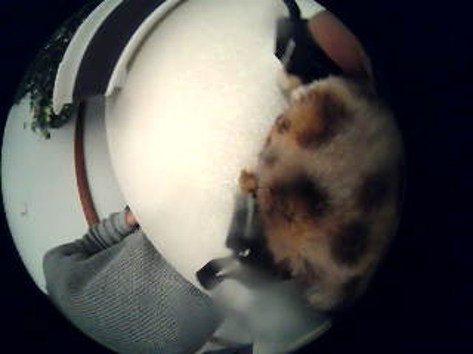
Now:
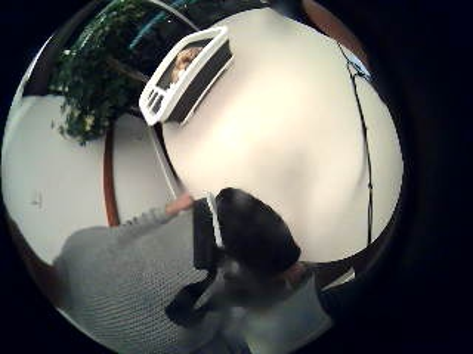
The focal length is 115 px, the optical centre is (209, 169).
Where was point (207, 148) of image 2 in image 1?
[128, 147]
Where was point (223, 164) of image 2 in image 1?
[151, 191]
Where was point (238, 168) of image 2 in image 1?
[177, 212]
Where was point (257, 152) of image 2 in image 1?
[224, 189]
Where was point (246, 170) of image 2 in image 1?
[192, 222]
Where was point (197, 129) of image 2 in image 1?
[119, 106]
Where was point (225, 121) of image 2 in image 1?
[150, 82]
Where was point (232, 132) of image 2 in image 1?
[160, 109]
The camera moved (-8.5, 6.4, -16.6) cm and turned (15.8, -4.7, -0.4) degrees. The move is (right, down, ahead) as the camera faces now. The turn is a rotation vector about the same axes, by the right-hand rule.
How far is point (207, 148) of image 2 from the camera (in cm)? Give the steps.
Same point in image 1: (128, 147)
Lens distortion: too large to triangulate
Estimated depth: about 29.8 cm
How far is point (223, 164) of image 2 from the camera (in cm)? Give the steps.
Same point in image 1: (151, 191)
Lens distortion: too large to triangulate
Estimated depth: about 27.0 cm
